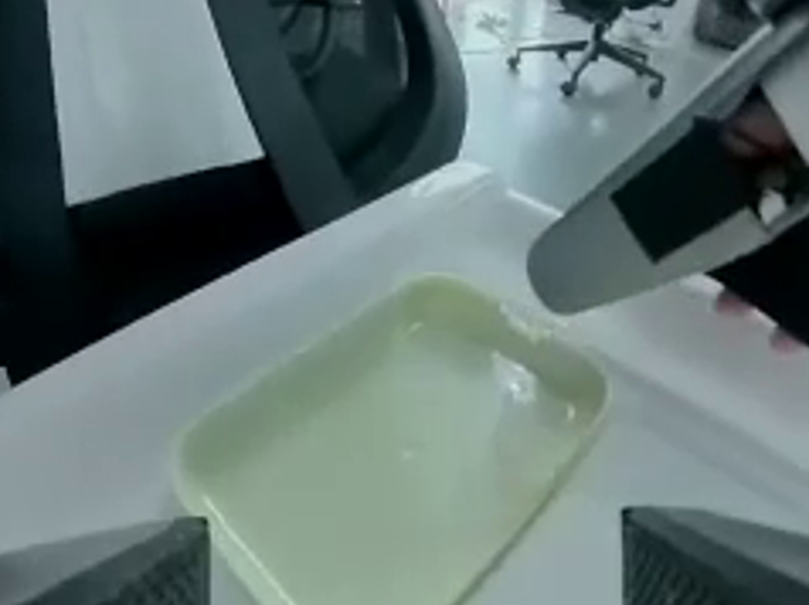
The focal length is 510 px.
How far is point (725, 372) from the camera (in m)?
0.159
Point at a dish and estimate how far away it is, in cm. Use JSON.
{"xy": [392, 470], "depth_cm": 13.7}
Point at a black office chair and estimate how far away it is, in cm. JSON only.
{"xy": [103, 22], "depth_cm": 19.7}
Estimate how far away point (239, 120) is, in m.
0.250
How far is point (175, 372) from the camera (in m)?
0.144
